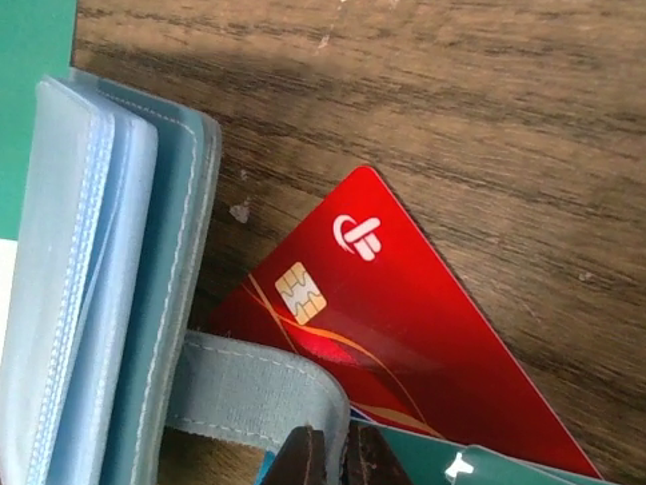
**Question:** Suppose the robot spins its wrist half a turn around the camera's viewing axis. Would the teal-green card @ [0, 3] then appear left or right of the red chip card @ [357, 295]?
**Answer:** right

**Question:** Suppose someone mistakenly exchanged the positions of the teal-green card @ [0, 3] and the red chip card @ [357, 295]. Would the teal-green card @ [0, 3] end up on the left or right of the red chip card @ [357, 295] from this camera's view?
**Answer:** right

